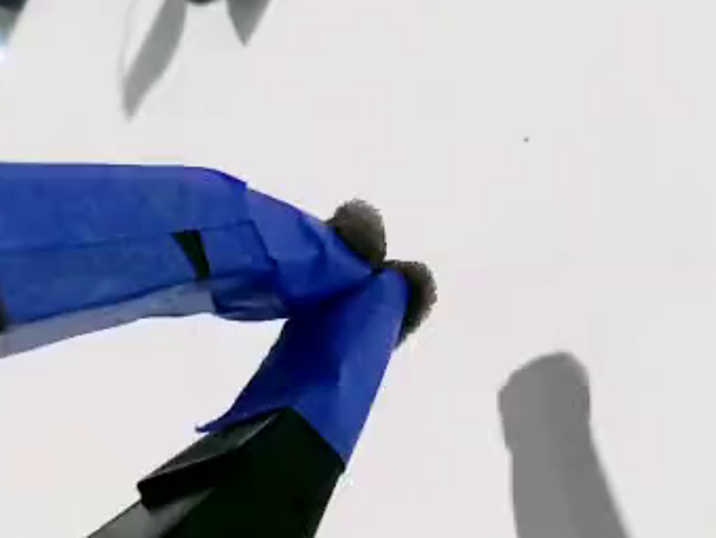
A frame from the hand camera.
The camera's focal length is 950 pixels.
### closer to camera: the surface at column 345, row 93 or the surface at column 567, row 102? Tell me briefly.
Closer: the surface at column 567, row 102

### closer to camera: the surface at column 355, row 119 or the surface at column 425, row 262? Tell me briefly.
Closer: the surface at column 425, row 262

### closer to camera: the surface at column 514, row 43 or the surface at column 252, row 26? Tell me briefly.
Closer: the surface at column 514, row 43

### Need depth of the surface at column 336, row 197 from the camera. Give it in mm. Tell me briefly.
Estimated at 237 mm.

### Now find how far the surface at column 345, row 93 is from the surface at column 355, row 119. Give it in mm. Tell me briefly.
Somewhere around 12 mm.

